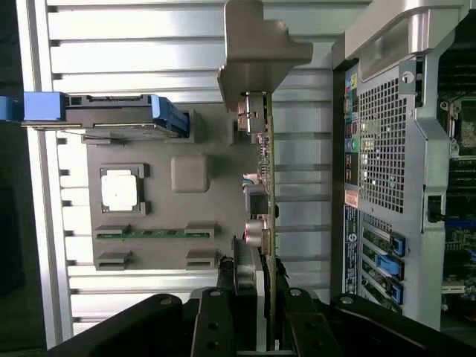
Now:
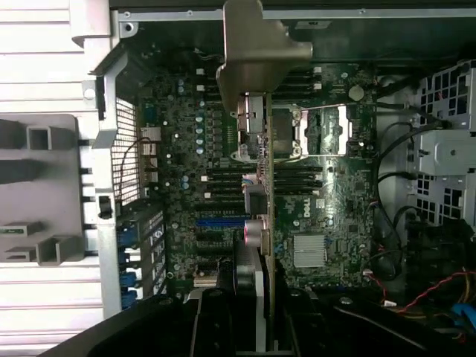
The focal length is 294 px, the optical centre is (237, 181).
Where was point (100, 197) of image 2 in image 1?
[430, 197]
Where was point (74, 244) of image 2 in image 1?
hidden
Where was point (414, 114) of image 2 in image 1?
out of view
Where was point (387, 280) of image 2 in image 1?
out of view
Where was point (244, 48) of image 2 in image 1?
moved
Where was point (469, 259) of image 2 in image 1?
out of view
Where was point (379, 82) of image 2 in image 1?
out of view
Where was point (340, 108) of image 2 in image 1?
out of view
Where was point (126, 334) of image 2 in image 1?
on the gripper
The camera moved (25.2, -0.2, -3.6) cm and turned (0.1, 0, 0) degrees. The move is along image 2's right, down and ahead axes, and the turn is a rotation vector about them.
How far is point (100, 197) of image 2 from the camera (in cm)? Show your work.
In image 1: (430, 197)
Lens distortion: small
With the camera's turn undone = (430, 197) rotated by (-0.1, 0, 0) degrees = (430, 198)
Parallax in x = 430 − 100 = 330 px
Pixels from centre = 430 − 237 = 193 px
Depth = (focal length × move right − pixels from centre × move ahead) ÷ parallax = (294 × 25.2 − 193 × (-3.6)) ÷ 330 = (7408.8 − (-694.8)) ÷ 330 = 8103.6 ÷ 330 = 24.6 cm
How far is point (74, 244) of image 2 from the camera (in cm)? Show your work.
In image 1: hidden, so can't triangulate
Depth ≈ 40.3 cm
